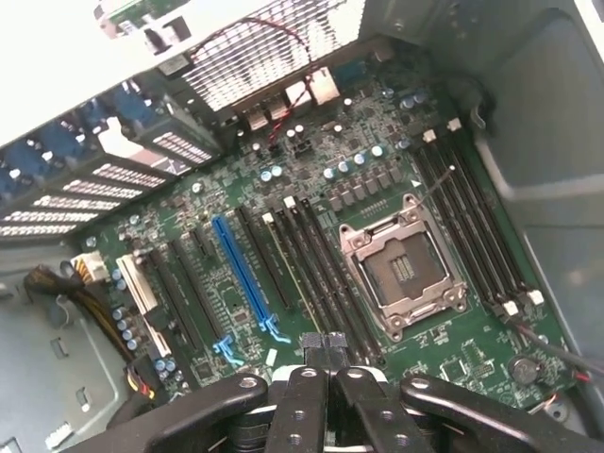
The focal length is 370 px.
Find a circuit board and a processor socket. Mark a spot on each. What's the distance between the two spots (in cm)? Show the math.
Circuit board: at (462, 344), depth ≈ 29.9 cm
Processor socket: at (399, 259), depth ≈ 29.7 cm
Gap in the image plane ≈ 8.7 cm
Depth gap = 29.9 - 29.7 = 0.2 cm
Straight-line distance = √(gap in the image plane² + depth gap²) = √(8.7² + 0.2²) = 8.7 cm
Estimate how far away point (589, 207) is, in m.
0.21
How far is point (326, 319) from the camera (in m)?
0.30
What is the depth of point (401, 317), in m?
0.29
